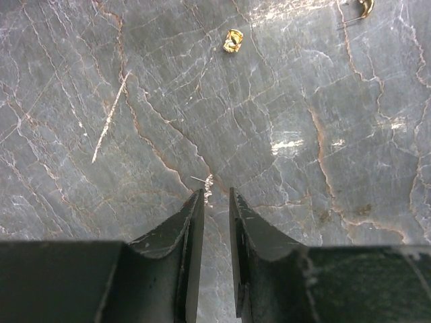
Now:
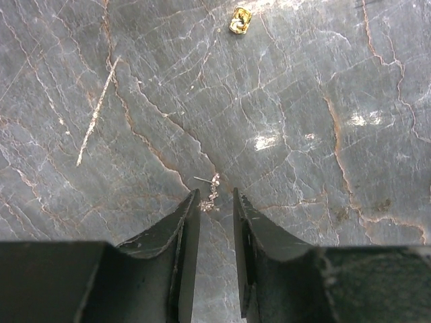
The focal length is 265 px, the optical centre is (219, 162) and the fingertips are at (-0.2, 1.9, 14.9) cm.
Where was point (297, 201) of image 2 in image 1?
[283, 202]
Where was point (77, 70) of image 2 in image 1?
[95, 81]
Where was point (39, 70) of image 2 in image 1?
[64, 81]
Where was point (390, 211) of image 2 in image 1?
[371, 216]
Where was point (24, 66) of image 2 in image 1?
[52, 78]
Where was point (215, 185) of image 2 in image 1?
[209, 185]
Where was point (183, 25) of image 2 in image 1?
[184, 45]
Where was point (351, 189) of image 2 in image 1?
[333, 193]
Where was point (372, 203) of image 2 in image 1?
[354, 207]
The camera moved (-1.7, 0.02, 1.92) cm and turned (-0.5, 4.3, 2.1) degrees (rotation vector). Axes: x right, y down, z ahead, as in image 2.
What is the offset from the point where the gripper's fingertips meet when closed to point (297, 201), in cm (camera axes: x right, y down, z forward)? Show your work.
Match in image 1: (283, 202)
Lens distortion: small
Corrected for the turn = (283, 202) rotated by (0.5, -4.3, -2.1) degrees = (264, 197)
Shift in x = 264 - 297 = -33 px
Pixels from centre = 264 - 219 = 45 px
Depth = (focal length × move right - pixels from centre × move ahead) / shift = (265 × (-1.7) - 45 × 1.92) / (-33) = (-450.5 - 86.4) / (-33) = -536.9 / (-33) = 16.3 cm
Right of the camera = (x - centre x) × depth / focal length = (297 - 219) × 16.3 / 265 = 4.8 cm
Down from the camera = (y - centre y) × depth / focal length = (201 - 162) × 16.3 / 265 = 2.4 cm
From the fingertips = (right, down, depth) - fingertips = (4.8, 2.4, 16.3) - (-0.2, 1.9, 14.9) = (5.0, 0.5, 1.4) cm
Is that point where the fingertips would close? maybe
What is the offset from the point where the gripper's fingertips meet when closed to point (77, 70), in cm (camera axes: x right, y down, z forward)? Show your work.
Match in image 1: (95, 81)
Lens distortion: small
Corrected for the turn = (95, 81) rotated by (0.5, -4.3, -2.1) degrees = (66, 80)
Shift in x = 66 - 77 = -11 px
Pixels from centre = 66 - 219 = -153 px
Depth = (focal length × move right - pixels from centre × move ahead) / shift = (265 × (-1.7) - (-153) × 1.92) / (-11) = (-450.5 - (-293.76)) / (-11) = -156.74 / (-11) = 14.2 cm
Right of the camera = (x - centre x) × depth / focal length = (77 - 219) × 14.2 / 265 = -7.6 cm
Down from the camera = (y - centre y) × depth / focal length = (70 - 162) × 14.2 / 265 = -4.9 cm
From the fingertips = (right, down, depth) - fingertips = (-7.6, -4.9, 14.2) - (-0.2, 1.9, 14.9) = (-7.4, -6.8, -0.7) cm
Is that point where the fingertips would close? no
